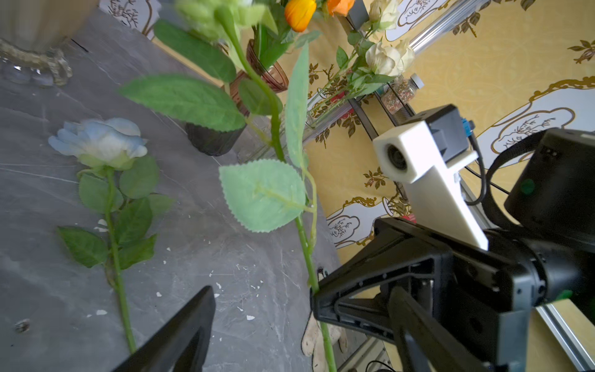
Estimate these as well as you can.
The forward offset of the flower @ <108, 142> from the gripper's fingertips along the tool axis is 18.6 centimetres.
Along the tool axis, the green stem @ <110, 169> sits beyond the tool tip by 18.9 centimetres.
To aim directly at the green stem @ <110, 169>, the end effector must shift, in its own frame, down.
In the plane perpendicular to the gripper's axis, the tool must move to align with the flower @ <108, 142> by 23.5 centimetres to the left and 1.2 centimetres up.
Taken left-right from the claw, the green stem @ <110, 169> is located 25.0 centimetres to the left.
